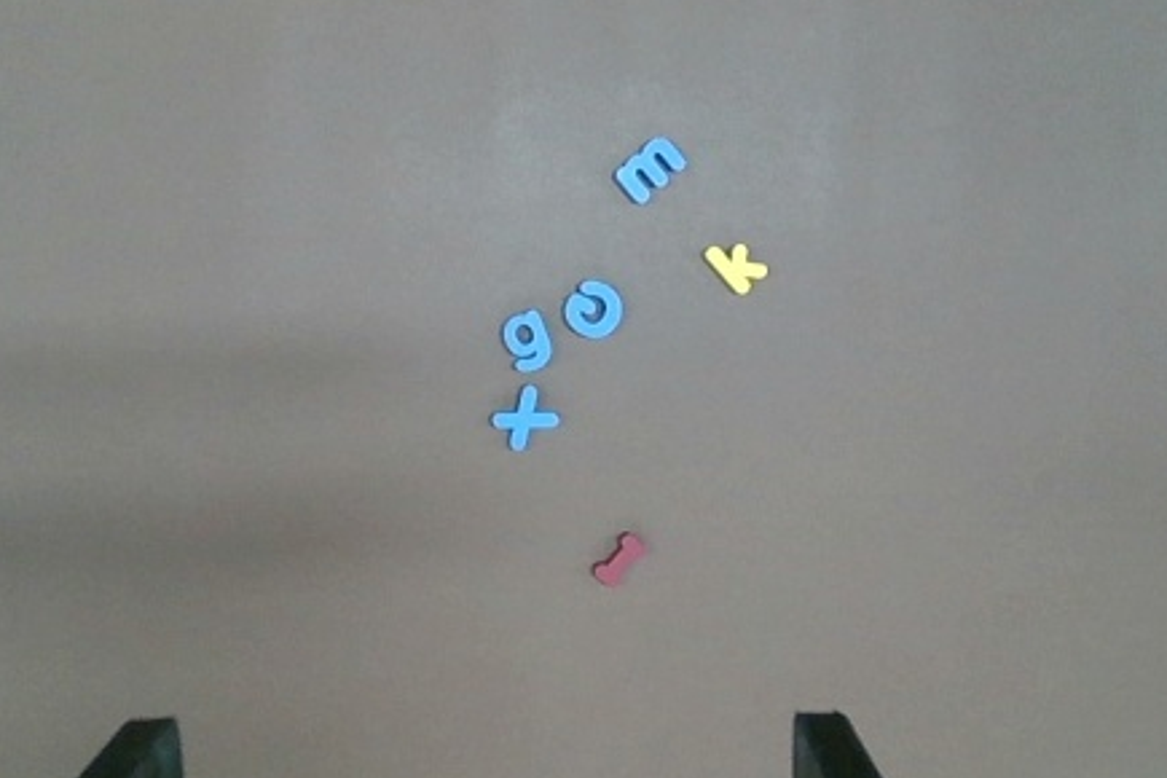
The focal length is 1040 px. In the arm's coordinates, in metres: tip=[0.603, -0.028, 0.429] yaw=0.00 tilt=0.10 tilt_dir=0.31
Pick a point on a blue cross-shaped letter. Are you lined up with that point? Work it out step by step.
Blue cross-shaped letter: at (519, 422)
Spot straight below the gripper: (462, 393)
Error right in the picture: about 0.031 m
Error up in the picture: about -0.017 m
Picture right, in the arm's axes = (cos(yaw), sin(yaw)) = (cos(0.00), sin(0.00)) = (1.000, 0.000)
Picture up, in the arm's axes = (-sin(yaw), cos(yaw)) = (0.000, 1.000)
Move = error right * picture right + error up * picture up = 0.031 * (1.000, 0.000) + (-0.017) * (0.000, 1.000) = (0.031, -0.017) m
Goal = tip + move = (0.603, -0.028) + (0.031, -0.017) = (0.634, -0.045) m
Length of the move = sqrt(0.031^2 + (-0.017)^2) = 0.035 m
Lined up (within 0.02 m)? 0.035 >= 0.02, so no
